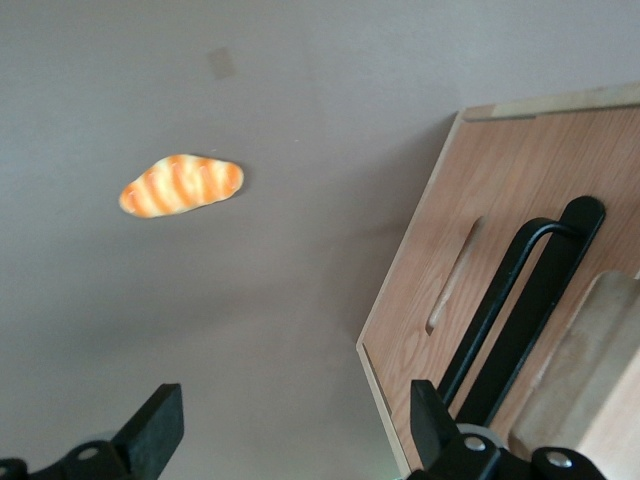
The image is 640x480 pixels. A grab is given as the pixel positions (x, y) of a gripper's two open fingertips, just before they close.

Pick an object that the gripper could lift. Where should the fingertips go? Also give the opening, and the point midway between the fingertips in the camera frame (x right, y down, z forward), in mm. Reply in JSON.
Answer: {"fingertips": [[169, 146], [195, 216]], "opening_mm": 82, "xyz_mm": [-159, -72, 441]}

